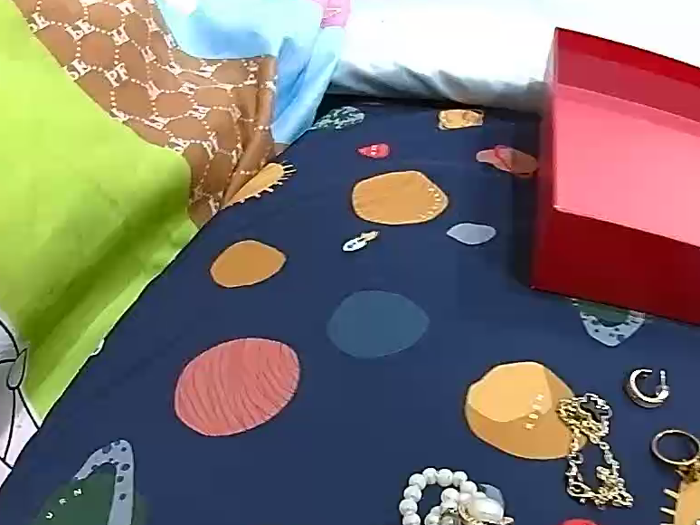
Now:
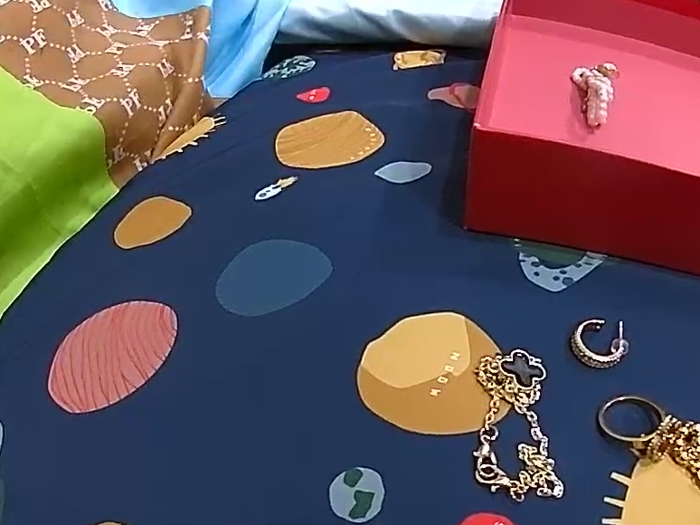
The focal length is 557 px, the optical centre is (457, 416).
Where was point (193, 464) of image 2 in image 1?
[337, 482]
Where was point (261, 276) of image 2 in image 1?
[367, 323]
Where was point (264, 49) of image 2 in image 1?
[317, 99]
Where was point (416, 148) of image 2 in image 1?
[478, 211]
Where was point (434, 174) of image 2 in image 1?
[499, 237]
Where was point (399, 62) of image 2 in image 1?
[444, 121]
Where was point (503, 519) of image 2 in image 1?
[591, 523]
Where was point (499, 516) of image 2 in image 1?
[588, 521]
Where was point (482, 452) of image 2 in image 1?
[571, 472]
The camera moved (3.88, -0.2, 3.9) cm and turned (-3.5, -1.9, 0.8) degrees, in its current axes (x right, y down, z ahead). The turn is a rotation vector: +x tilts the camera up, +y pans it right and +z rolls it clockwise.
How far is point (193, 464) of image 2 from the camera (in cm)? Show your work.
In image 1: (337, 482)
Lens distortion: too large to triangulate
Depth by eye ≈ 13.8 cm
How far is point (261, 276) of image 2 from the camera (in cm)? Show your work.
In image 1: (367, 323)
Lens distortion: too large to triangulate
Depth by eye ≈ 18.4 cm
